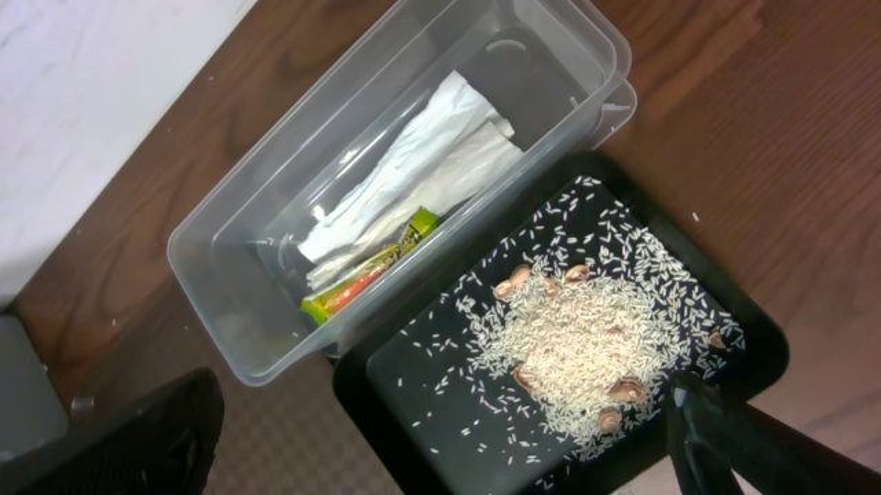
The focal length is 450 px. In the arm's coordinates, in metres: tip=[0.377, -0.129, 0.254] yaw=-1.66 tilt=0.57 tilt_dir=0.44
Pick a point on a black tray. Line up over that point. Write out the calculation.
Black tray: at (398, 411)
Spot straight below the gripper: (543, 311)
Error right in the image ≈ -0.119 m
Error up in the image ≈ -0.088 m
Image right, in the arm's axes = (cos(yaw), sin(yaw)) = (cos(-1.66), sin(-1.66)) = (-0.089, -0.996)
Image up, in the arm's axes = (-sin(yaw), cos(yaw)) = (0.996, -0.089)
Move = error right * image right + error up * image up = -0.119 * (-0.089, -0.996) + (-0.088) * (0.996, -0.089) = (-0.077, 0.126) m
Goal = tip + move = (0.377, -0.129) + (-0.077, 0.126) = (0.300, -0.003) m
Distance to move = sqrt((-0.077)^2 + 0.126^2) = 0.148 m
Lined up before moving (within 0.02 m)? 0.148 >= 0.02, so no
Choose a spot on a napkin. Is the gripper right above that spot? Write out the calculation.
Napkin: at (415, 151)
Spot straight below the gripper: (543, 311)
Error right in the image ≈ -0.099 m
Error up in the image ≈ 0.126 m
Image right, in the arm's axes = (cos(yaw), sin(yaw)) = (cos(-1.66), sin(-1.66)) = (-0.089, -0.996)
Image up, in the arm's axes = (-sin(yaw), cos(yaw)) = (0.996, -0.089)
Move = error right * image right + error up * image up = -0.099 * (-0.089, -0.996) + 0.126 * (0.996, -0.089) = (0.134, 0.087) m
Goal = tip + move = (0.377, -0.129) + (0.134, 0.087) = (0.511, -0.042) m
Distance to move = sqrt(0.134^2 + 0.087^2) = 0.160 m
Lined up (within 0.02 m)? 0.160 >= 0.02, so no
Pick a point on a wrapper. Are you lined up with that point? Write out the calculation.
Wrapper: at (365, 268)
Spot straight below the gripper: (543, 311)
Error right in the image ≈ -0.136 m
Error up in the image ≈ 0.032 m
Image right, in the arm's axes = (cos(yaw), sin(yaw)) = (cos(-1.66), sin(-1.66)) = (-0.089, -0.996)
Image up, in the arm's axes = (-sin(yaw), cos(yaw)) = (0.996, -0.089)
Move = error right * image right + error up * image up = -0.136 * (-0.089, -0.996) + 0.032 * (0.996, -0.089) = (0.044, 0.133) m
Goal = tip + move = (0.377, -0.129) + (0.044, 0.133) = (0.421, 0.004) m
Distance to move = sqrt(0.044^2 + 0.133^2) = 0.140 m
Lined up (within 0.02 m)? 0.140 >= 0.02, so no
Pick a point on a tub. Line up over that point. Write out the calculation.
Tub: at (241, 303)
Spot straight below the gripper: (543, 311)
Error right in the image ≈ -0.220 m
Error up in the image ≈ 0.004 m
Image right, in the arm's axes = (cos(yaw), sin(yaw)) = (cos(-1.66), sin(-1.66)) = (-0.089, -0.996)
Image up, in the arm's axes = (-sin(yaw), cos(yaw)) = (0.996, -0.089)
Move = error right * image right + error up * image up = -0.220 * (-0.089, -0.996) + 0.004 * (0.996, -0.089) = (0.024, 0.219) m
Goal = tip + move = (0.377, -0.129) + (0.024, 0.219) = (0.401, 0.090) m
Distance to move = sqrt(0.024^2 + 0.219^2) = 0.220 m
Lined up before moving (within 0.02 m)? 0.220 >= 0.02, so no
